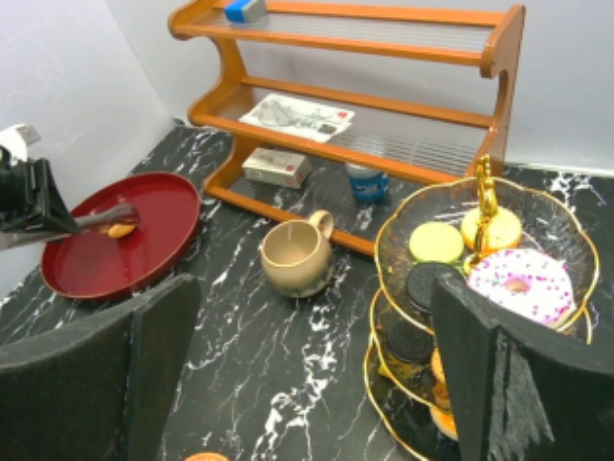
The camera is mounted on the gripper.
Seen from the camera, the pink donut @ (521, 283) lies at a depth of 11.0 inches.
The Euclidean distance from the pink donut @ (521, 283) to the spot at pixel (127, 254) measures 26.7 inches.
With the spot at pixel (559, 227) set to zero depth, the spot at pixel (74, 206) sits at 23.3 inches.
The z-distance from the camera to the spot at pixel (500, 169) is 22.1 inches.
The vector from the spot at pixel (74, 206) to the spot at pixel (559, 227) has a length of 35.5 inches.
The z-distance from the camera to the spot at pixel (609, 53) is 21.0 inches.
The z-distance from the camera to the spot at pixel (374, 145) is 22.5 inches.
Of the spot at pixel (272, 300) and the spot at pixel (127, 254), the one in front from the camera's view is the spot at pixel (272, 300).
